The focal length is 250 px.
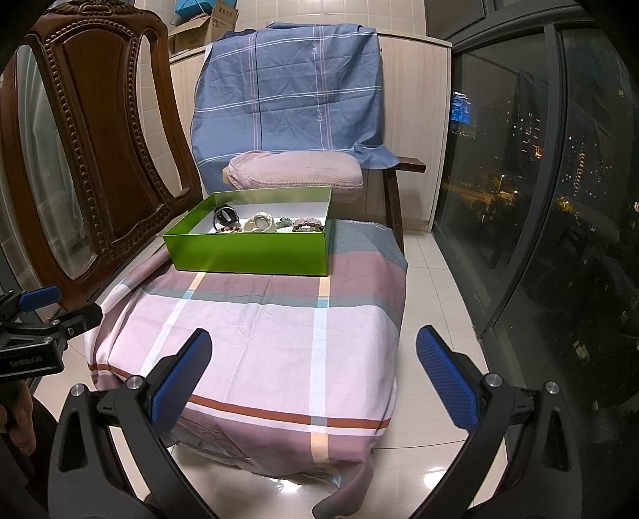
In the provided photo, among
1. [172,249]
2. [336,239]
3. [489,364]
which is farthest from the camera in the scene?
[489,364]

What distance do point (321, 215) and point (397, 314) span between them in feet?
0.883

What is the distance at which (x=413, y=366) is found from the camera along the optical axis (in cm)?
66.6

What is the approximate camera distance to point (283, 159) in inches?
28.08

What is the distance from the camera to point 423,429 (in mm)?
490

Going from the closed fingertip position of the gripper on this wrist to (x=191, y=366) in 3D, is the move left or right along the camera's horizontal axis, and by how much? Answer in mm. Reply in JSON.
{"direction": "left", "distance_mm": 51}

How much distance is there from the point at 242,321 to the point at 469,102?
4.006 ft

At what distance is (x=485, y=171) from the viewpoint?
76.5cm

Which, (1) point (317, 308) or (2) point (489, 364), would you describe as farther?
(2) point (489, 364)

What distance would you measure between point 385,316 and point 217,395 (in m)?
0.222

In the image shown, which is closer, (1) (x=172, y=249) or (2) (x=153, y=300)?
(2) (x=153, y=300)

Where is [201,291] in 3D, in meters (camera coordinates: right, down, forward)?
(-0.175, 0.049, 0.346)

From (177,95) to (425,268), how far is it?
166.1cm

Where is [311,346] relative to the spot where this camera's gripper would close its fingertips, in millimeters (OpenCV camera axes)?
(-6, 61, 134)

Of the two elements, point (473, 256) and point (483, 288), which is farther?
point (473, 256)

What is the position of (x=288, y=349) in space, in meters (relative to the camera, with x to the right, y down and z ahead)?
(-0.030, 0.101, 0.261)

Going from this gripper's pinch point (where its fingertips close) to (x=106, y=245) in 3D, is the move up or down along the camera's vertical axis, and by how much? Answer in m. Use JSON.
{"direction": "up", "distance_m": 0.058}

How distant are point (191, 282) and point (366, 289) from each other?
274mm

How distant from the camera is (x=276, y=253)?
1.149ft

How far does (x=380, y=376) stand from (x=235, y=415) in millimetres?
153

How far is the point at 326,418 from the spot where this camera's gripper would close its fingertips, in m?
0.126

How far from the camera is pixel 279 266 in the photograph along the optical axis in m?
0.363

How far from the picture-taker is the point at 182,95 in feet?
3.351

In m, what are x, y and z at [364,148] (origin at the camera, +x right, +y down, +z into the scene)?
(0.224, -0.508, 1.032)

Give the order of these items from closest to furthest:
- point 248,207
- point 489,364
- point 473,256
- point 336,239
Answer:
point 336,239 < point 248,207 < point 489,364 < point 473,256

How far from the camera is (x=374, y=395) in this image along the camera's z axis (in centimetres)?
21.3

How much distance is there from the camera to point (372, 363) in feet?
0.789
